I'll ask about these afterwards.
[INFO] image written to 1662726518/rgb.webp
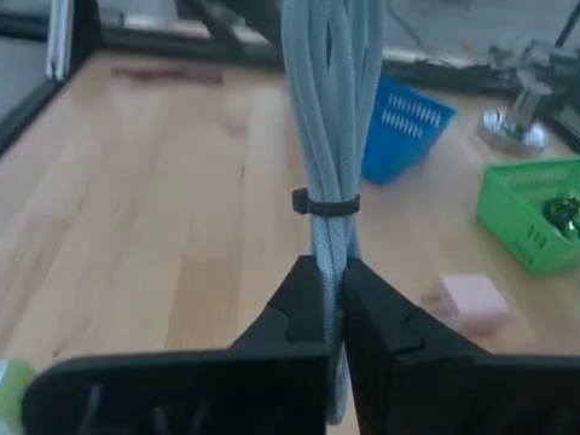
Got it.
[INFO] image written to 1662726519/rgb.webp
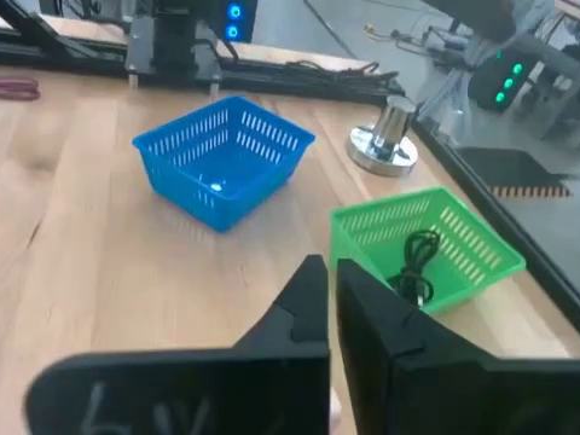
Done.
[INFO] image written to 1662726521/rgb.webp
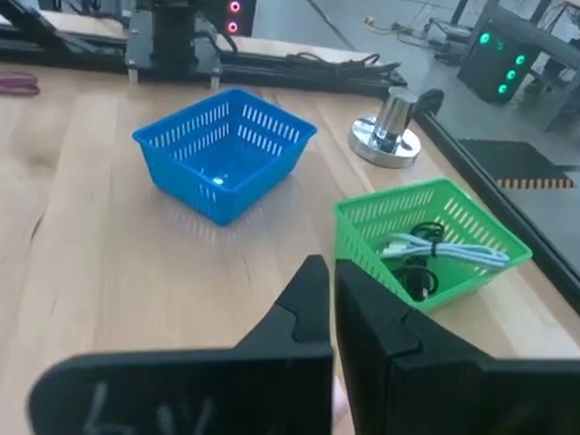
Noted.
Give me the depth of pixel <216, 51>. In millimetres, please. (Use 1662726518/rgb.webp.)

617 millimetres.

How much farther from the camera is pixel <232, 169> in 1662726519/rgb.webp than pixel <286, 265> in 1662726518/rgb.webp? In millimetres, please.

121 millimetres.

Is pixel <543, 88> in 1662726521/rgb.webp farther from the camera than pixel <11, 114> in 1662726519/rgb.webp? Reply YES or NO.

YES.

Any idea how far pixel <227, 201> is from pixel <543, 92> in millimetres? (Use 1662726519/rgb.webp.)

3799 millimetres.

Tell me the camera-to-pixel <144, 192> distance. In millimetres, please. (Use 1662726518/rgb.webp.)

372 millimetres.

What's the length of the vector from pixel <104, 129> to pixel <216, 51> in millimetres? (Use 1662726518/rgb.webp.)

254 millimetres.

